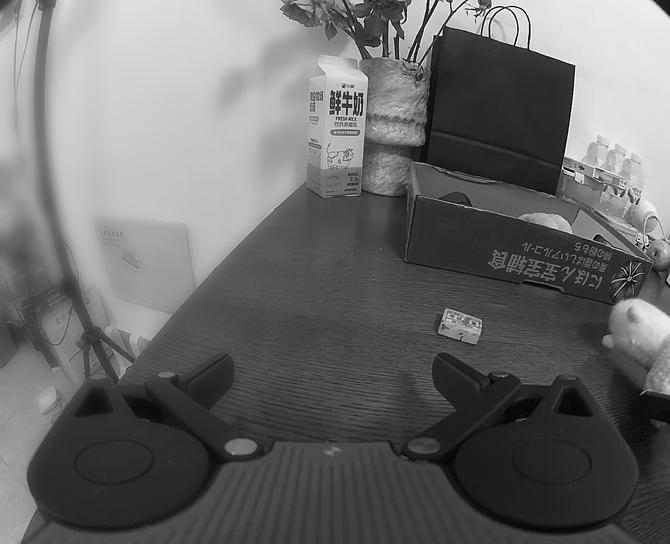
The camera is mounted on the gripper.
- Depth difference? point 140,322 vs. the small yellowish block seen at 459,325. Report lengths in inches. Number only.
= 31.6
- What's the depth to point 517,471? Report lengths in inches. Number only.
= 1.8
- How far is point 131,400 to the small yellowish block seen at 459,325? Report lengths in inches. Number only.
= 8.0
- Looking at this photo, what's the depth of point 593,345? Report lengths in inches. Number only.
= 8.2
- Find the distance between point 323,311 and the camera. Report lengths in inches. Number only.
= 9.3
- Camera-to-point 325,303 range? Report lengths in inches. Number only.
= 9.7
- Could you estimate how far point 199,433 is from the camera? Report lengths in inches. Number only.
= 2.5
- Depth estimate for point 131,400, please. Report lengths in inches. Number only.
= 3.1
